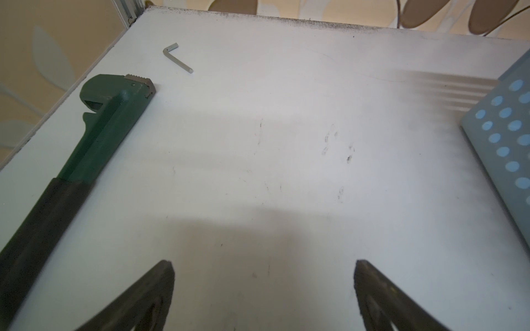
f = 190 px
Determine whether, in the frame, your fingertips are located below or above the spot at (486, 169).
The fingertips appear below the spot at (486, 169) in the frame.
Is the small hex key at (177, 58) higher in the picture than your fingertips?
Yes.
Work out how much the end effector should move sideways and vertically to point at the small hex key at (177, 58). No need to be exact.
5 inches left and 4 inches up, then it's aligned.
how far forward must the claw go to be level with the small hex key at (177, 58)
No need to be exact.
It's 9 inches.
